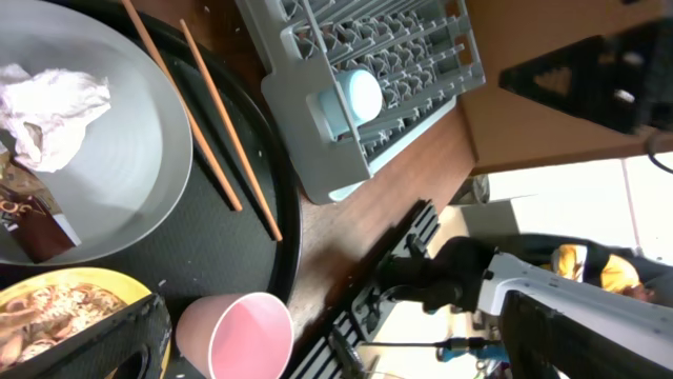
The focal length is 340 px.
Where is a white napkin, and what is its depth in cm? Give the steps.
Location: (53, 103)
Edges: (46, 170), (57, 70)
Span in pixels = √((57 − 46)² + (170 − 70)²) = 101 px
Actual span ≈ 6.8 cm
Distance = focal length × actual span / span in pixels = 340 × 6.8 / 101 = 22.9 cm
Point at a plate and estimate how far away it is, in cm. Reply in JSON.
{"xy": [118, 188], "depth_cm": 28.0}
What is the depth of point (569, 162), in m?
0.779
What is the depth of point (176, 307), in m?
0.305
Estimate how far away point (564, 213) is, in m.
2.367
